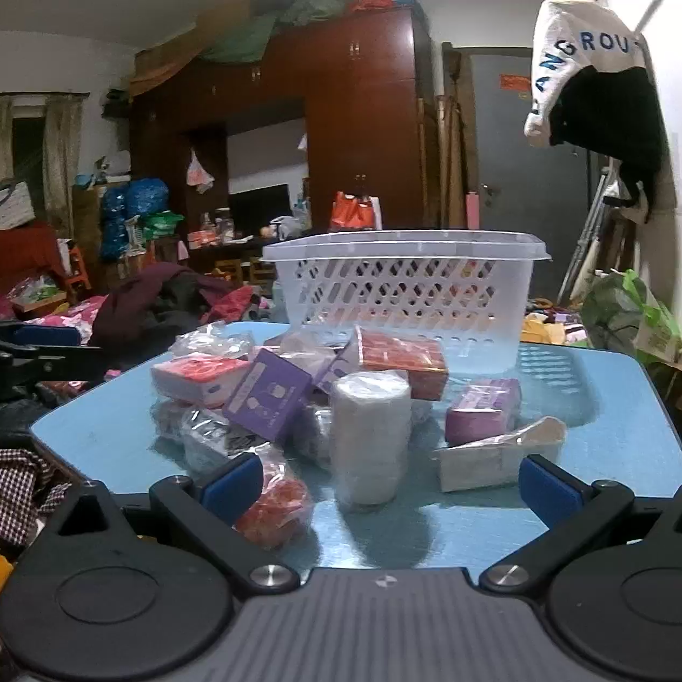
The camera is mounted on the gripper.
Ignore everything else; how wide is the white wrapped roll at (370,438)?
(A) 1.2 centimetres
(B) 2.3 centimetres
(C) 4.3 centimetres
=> C
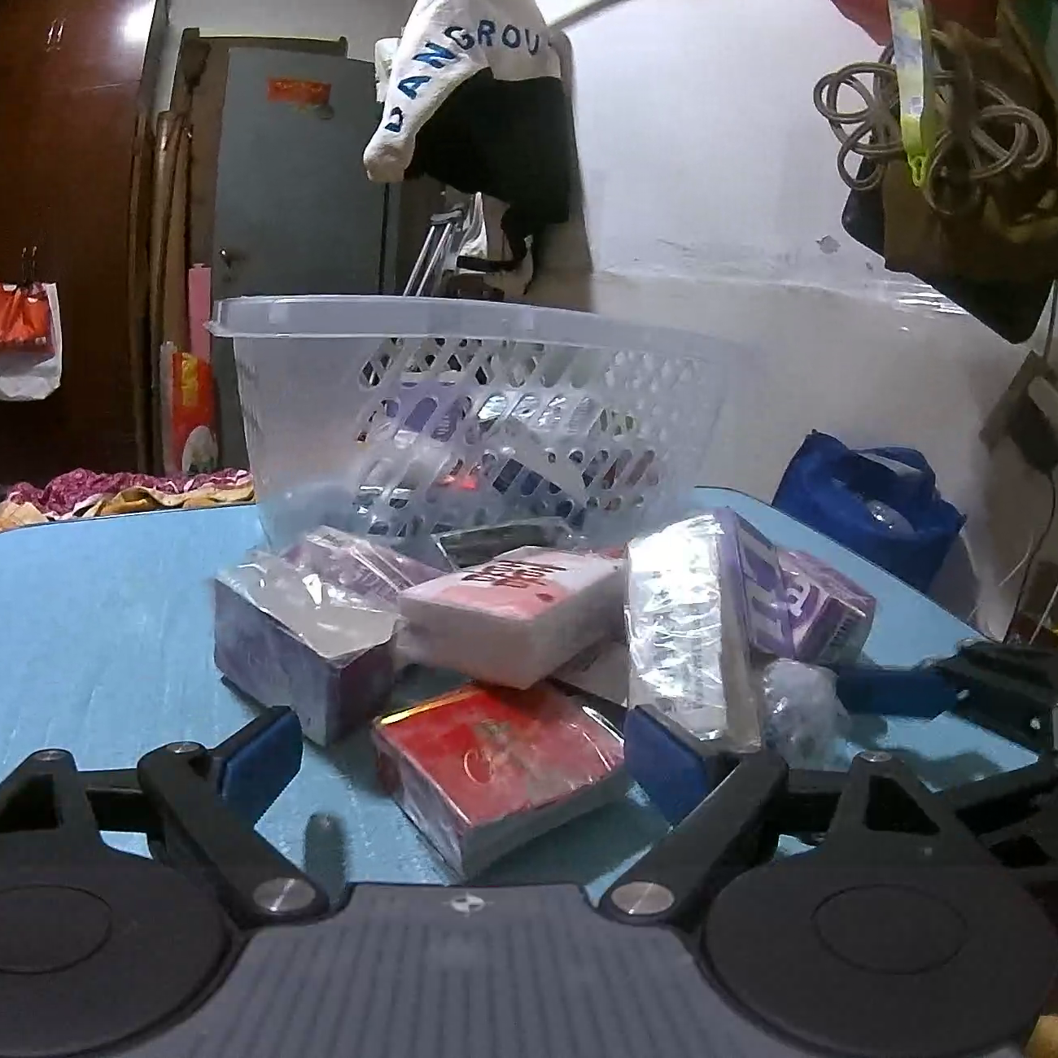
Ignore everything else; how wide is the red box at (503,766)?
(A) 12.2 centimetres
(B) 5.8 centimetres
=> B
